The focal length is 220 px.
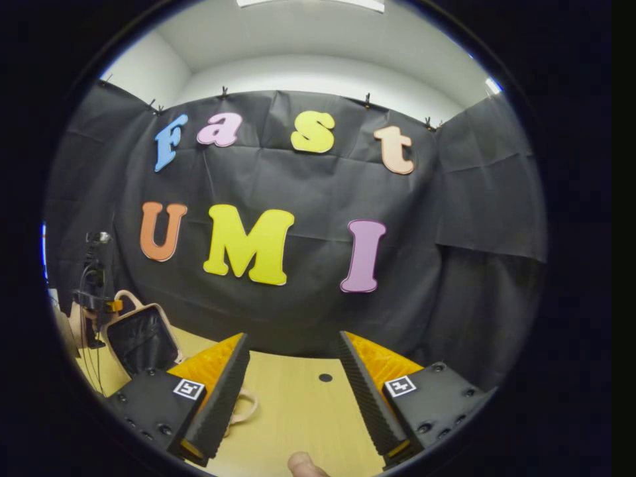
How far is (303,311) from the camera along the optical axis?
76.5 cm

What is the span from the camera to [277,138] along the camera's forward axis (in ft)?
2.67

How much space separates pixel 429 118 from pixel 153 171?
5.341 feet

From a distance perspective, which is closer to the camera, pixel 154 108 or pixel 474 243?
pixel 474 243

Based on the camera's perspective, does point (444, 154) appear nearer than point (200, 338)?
No

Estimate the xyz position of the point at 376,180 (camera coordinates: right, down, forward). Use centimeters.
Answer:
(25.5, -27.9, 84.1)

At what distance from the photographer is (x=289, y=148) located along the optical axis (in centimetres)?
82.4

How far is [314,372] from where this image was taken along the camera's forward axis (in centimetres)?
67.6

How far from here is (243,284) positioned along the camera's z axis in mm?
760

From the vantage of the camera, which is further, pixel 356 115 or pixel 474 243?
pixel 356 115

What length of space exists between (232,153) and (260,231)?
1.390 ft

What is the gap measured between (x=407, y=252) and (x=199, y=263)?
0.89 metres

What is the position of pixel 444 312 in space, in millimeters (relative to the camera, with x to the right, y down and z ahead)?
(604, 382, 797)

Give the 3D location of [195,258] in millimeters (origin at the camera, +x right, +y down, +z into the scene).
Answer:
(-519, 97, 775)

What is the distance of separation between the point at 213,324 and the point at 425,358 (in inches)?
40.80

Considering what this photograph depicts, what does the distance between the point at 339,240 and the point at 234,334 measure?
24.89 inches

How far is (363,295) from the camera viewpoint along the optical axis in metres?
0.80

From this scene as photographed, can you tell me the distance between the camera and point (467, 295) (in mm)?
705

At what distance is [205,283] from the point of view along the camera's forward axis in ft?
2.50

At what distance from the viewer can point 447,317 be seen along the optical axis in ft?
2.52

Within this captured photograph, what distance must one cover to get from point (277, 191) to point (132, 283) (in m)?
0.98
